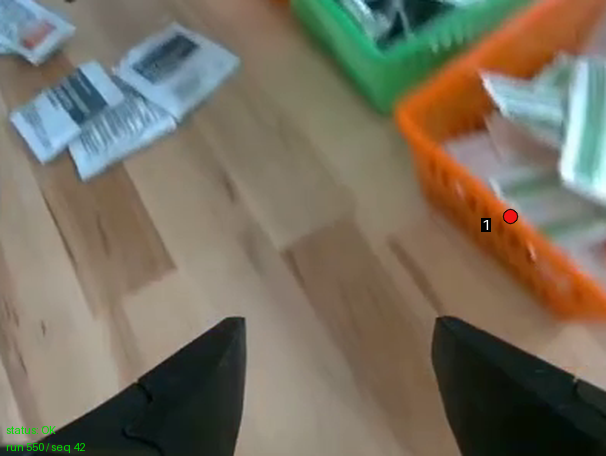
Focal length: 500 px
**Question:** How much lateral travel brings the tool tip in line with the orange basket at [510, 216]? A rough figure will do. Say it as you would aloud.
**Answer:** Six centimetres right.

